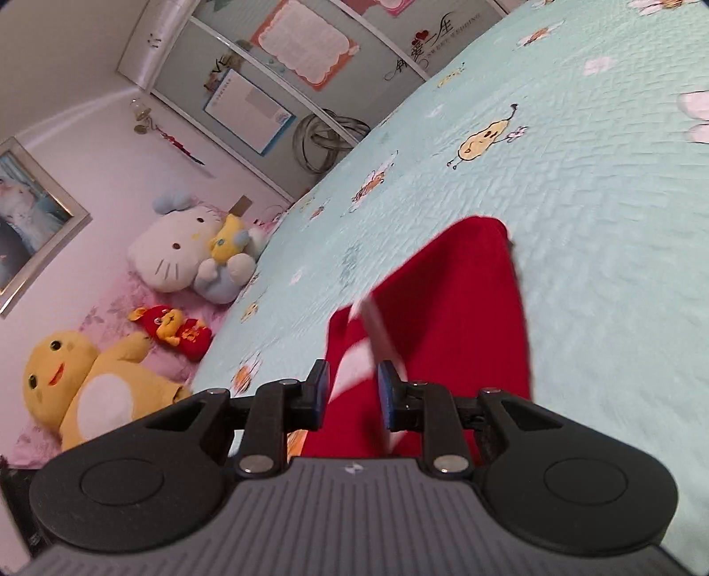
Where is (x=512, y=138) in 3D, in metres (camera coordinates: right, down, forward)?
(0.180, -0.177, 0.324)

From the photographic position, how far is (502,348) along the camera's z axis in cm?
17.7

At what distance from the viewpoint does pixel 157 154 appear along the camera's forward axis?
1.800 metres

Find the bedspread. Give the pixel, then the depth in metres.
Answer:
[598,222], 0.168 metres

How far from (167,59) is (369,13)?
61.07 inches

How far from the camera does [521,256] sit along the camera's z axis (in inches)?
8.48

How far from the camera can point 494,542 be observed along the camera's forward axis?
0.041m

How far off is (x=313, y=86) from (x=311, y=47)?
0.926 ft

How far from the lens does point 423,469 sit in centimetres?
6.1

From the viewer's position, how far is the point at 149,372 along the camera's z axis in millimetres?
891

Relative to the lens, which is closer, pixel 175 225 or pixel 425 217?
pixel 425 217

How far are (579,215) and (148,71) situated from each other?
115.80 inches

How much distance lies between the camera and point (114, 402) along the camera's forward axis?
0.726m

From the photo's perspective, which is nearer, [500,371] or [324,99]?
[500,371]

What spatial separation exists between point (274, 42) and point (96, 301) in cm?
187.1

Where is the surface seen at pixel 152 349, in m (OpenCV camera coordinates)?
(-0.810, 0.228, 1.115)

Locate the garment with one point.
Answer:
[461,310]

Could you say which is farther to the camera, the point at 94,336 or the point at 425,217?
the point at 94,336

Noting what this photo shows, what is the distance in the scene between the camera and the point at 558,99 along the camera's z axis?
0.284 metres
